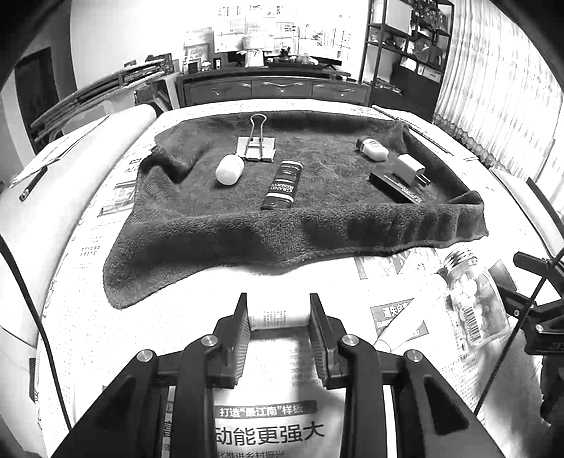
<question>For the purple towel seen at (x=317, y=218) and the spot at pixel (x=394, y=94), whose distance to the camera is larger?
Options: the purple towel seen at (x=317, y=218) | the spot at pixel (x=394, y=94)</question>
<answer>the spot at pixel (x=394, y=94)</answer>
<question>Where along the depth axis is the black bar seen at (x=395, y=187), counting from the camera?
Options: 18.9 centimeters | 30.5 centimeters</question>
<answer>18.9 centimeters</answer>
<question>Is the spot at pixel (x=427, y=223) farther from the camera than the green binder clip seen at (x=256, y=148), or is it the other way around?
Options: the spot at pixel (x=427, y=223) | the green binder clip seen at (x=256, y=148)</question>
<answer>the green binder clip seen at (x=256, y=148)</answer>
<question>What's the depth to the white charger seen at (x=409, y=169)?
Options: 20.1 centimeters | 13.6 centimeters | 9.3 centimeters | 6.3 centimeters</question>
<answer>20.1 centimeters</answer>
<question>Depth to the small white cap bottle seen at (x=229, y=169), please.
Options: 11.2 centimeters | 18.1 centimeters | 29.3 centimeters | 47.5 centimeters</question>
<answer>18.1 centimeters</answer>
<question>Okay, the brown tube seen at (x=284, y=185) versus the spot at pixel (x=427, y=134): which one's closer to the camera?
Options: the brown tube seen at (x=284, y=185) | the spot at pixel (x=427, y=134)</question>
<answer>the brown tube seen at (x=284, y=185)</answer>
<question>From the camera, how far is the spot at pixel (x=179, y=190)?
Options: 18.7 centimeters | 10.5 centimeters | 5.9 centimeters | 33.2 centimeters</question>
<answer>18.7 centimeters</answer>
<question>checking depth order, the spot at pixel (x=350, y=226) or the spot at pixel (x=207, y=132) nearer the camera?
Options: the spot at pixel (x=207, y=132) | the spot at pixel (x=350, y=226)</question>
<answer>the spot at pixel (x=350, y=226)</answer>
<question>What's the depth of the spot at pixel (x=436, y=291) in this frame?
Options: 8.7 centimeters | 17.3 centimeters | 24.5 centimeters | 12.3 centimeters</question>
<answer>12.3 centimeters</answer>
